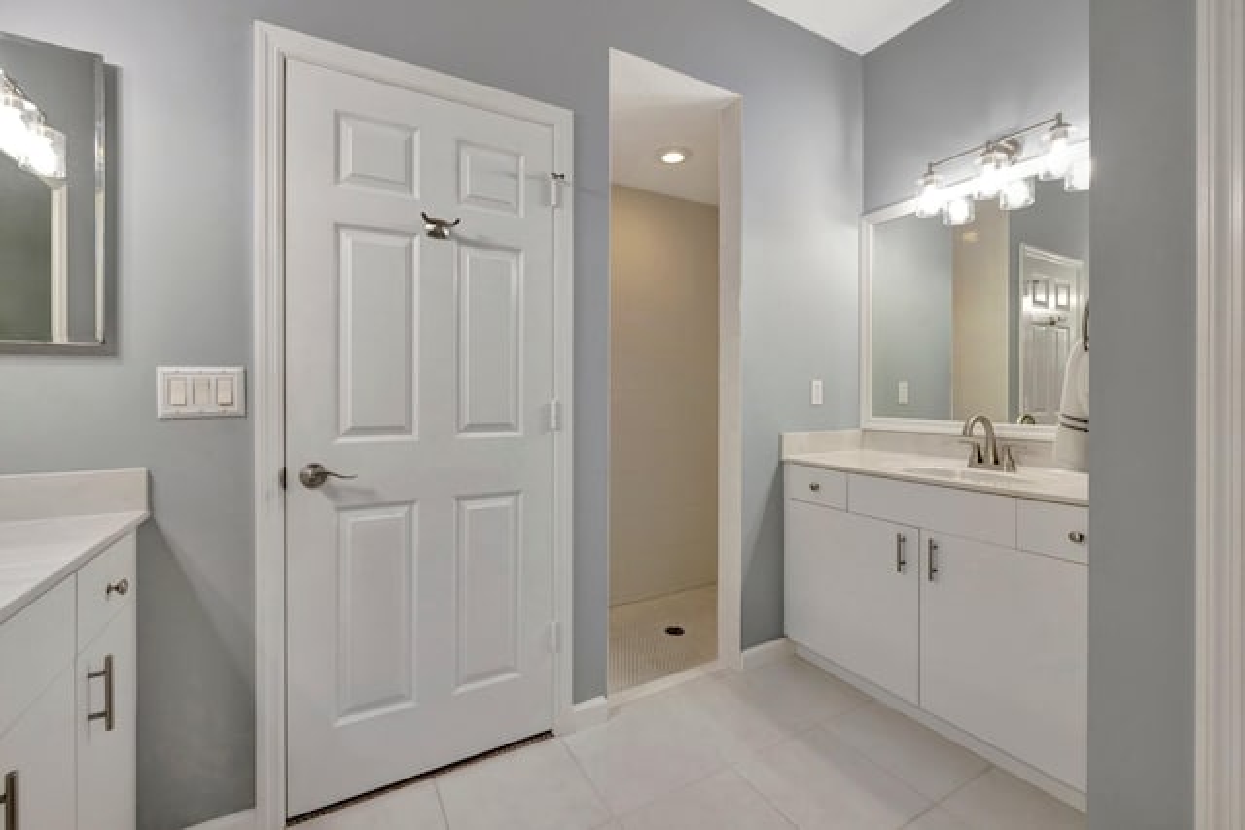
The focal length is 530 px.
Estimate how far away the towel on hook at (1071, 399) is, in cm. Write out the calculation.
Endpoints: (1076, 343), (1072, 470)
Physical size ≈ 35.2 cm
Apparent size = √((1076 − 1072)² + (470 − 343)²) = 127 px
Distance from the camera = focal length × physical size ÷ apparent size = 530 × 35.2 ÷ 127 = 146.9 cm
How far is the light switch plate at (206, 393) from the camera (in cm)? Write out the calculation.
Endpoints: (156, 393), (245, 393)
Physical size ≈ 21.9 cm
Apparent size = 245 − 156 = 89 px
Distance from the camera = focal length × physical size ÷ apparent size = 530 × 21.9 ÷ 89 = 130.4 cm
